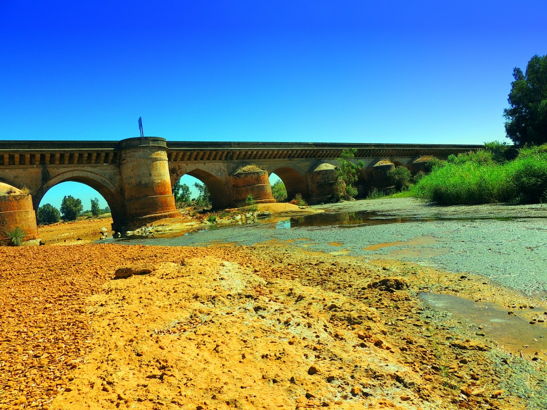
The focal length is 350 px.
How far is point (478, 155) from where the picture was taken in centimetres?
3042

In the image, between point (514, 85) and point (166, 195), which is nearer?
point (166, 195)

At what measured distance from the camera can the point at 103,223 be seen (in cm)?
3419

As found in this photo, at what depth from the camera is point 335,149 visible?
1272 inches

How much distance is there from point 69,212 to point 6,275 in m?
52.1

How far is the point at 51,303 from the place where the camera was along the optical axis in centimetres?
392

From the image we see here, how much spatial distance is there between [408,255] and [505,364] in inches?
139

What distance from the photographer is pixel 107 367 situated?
246cm

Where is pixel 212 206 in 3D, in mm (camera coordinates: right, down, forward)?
(-4621, 141, 26812)

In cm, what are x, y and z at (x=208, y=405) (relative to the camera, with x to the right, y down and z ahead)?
(-37, 115, 203)

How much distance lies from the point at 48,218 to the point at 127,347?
5453cm

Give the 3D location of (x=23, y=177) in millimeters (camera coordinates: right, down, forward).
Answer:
(-11944, -1313, 16938)

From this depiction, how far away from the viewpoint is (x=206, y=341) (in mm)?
2898

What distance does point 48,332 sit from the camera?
3035mm

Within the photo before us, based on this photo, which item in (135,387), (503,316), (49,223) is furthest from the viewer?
(49,223)

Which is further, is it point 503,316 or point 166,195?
point 166,195

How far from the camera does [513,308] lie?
331cm

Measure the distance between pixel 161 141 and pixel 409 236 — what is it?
16.6m

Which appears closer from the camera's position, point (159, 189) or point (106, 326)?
point (106, 326)

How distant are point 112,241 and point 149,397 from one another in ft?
47.7

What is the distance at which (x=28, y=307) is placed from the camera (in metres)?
3.75

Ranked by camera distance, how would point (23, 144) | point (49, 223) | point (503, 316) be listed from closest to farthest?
1. point (503, 316)
2. point (23, 144)
3. point (49, 223)

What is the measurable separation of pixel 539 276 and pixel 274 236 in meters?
7.41
